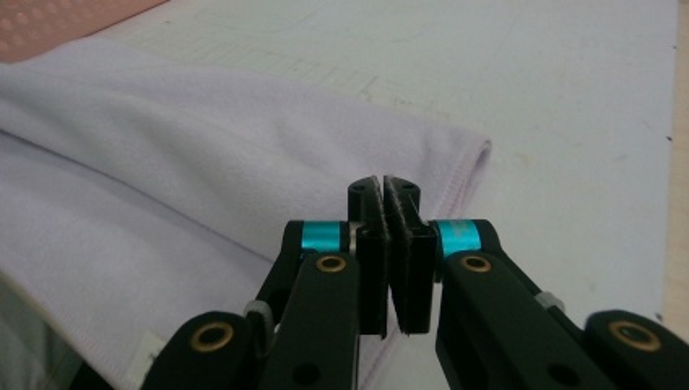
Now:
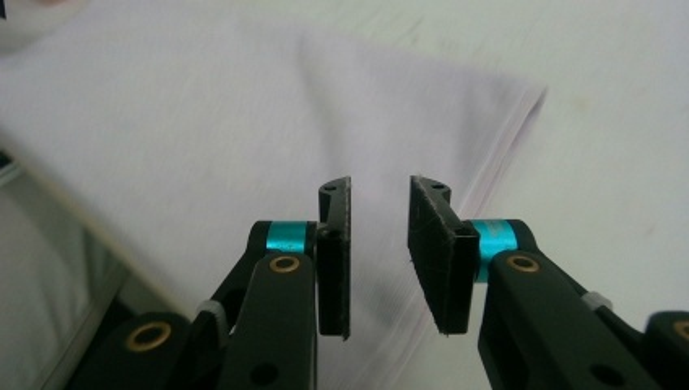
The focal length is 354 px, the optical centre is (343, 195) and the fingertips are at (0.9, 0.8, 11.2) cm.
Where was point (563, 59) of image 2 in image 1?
[506, 113]
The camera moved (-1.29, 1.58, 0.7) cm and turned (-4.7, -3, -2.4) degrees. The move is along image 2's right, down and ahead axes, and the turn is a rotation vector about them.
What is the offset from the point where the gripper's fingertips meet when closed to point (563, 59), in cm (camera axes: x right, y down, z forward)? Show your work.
Same point in image 1: (506, 113)
Lens distortion: small
With the camera's turn undone = (506, 113) rotated by (4.7, 3, 2.4) degrees = (537, 87)
Shift in y = 87 − 59 = 28 px
Pixels from centre = 87 − 195 = -108 px
Depth = (focal length × move down − pixels from centre × move ahead) ÷ shift = (354 × 1.58 − (-108) × 0.7) ÷ 28 = (559.32 − (-75.6)) ÷ 28 = 634.92 ÷ 28 = 22.7 cm
Right of the camera ≈ 14.3 cm
Down from the camera ≈ -8.9 cm
Offset = (right, down, depth) − fingertips = (14.3, -8.9, 22.7) − (0.9, 0.8, 11.2) = (13.4, -9.7, 11.5) cm
Between the fingers? no
